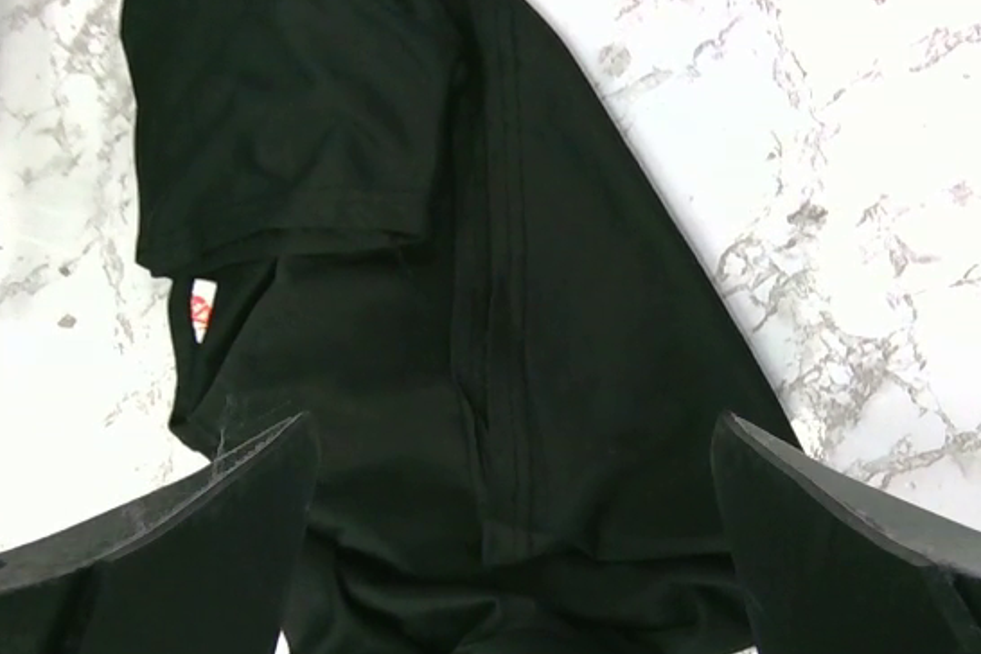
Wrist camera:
If the robot was trying to centre the white tag seen at (203, 291), did its aim overshoot to the right? Yes
If you push the white tag seen at (203, 291) toward the centre of the photo, on which side of it are you, left or right? Left
